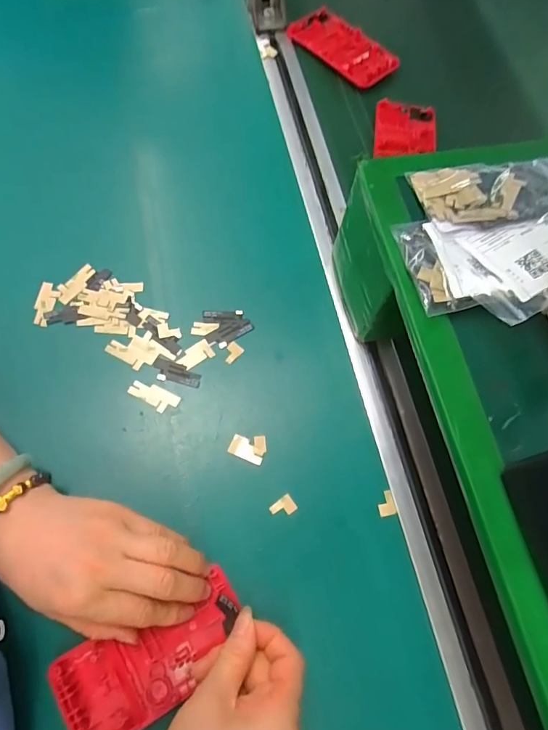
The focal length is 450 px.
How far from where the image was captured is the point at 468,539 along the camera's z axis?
31.4 centimetres

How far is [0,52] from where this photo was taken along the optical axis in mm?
862

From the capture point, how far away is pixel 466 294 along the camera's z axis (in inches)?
10.50

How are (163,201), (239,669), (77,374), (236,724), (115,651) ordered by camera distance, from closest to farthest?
(236,724) < (239,669) < (115,651) < (77,374) < (163,201)

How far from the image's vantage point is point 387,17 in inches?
22.85

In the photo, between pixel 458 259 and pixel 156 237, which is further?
pixel 156 237

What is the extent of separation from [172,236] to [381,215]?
1027 millimetres

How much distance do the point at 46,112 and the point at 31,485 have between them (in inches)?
39.71

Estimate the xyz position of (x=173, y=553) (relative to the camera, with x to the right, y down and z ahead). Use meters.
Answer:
(-0.062, 0.117, 0.268)

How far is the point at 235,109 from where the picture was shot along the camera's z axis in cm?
79.8

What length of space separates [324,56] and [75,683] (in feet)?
1.996

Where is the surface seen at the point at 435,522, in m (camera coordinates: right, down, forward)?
(0.120, 0.118, 0.331)

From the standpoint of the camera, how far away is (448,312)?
0.872 feet

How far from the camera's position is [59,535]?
0.261 metres

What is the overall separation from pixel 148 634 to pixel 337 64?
0.555 meters

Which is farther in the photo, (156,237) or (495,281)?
(156,237)

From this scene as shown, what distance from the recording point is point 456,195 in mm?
297

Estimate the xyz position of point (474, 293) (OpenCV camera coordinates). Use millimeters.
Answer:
(116, -41, 266)

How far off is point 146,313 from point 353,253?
17.6 centimetres

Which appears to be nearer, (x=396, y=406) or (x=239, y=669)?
(x=239, y=669)

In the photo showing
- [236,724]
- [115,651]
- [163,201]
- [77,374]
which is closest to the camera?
[236,724]

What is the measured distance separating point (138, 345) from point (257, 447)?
130 mm

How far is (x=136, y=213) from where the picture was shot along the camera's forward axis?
1.182 m
